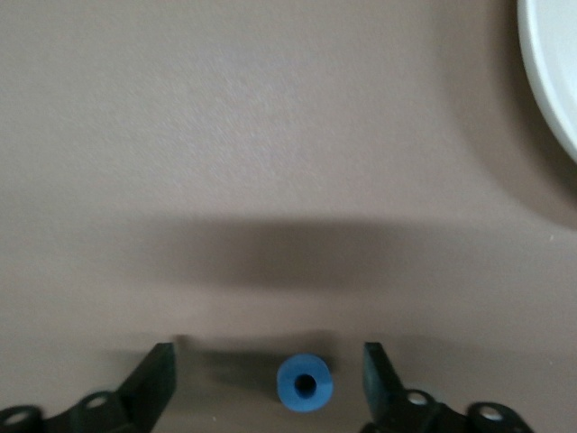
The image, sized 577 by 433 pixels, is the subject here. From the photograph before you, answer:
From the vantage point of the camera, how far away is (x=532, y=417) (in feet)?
0.558

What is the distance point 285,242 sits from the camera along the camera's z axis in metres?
0.158

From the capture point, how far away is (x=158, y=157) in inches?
5.98

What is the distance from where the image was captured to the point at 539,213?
161mm

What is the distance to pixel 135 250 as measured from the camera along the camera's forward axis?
155 mm

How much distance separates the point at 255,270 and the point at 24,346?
0.361 ft

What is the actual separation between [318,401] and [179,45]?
16.7cm

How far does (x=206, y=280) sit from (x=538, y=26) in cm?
17.3

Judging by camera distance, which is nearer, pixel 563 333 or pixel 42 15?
pixel 42 15

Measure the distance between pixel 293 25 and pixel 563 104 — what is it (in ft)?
0.379

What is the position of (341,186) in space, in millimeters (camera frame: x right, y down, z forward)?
(22, -15, 156)

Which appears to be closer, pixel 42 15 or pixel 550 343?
pixel 42 15

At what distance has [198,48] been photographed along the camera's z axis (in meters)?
0.148

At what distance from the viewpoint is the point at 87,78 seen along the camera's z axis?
0.484ft

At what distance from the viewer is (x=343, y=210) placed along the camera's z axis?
0.517ft

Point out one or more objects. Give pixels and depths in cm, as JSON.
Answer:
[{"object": "counter", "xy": [270, 134], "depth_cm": 15.3}]

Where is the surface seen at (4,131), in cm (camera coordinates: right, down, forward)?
(-12.3, -3.8, 14.8)
